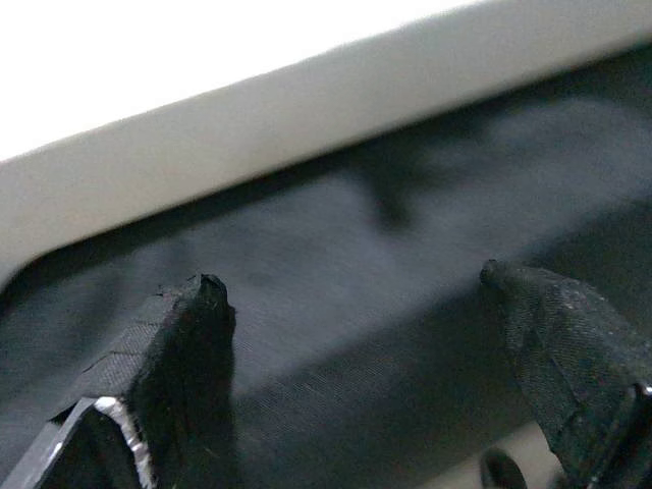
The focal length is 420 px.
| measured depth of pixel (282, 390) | 10.4cm |
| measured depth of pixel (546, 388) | 7.8cm |
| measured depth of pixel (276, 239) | 12.6cm |
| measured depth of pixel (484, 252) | 12.0cm |
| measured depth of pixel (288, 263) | 12.2cm |
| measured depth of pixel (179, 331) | 7.9cm |
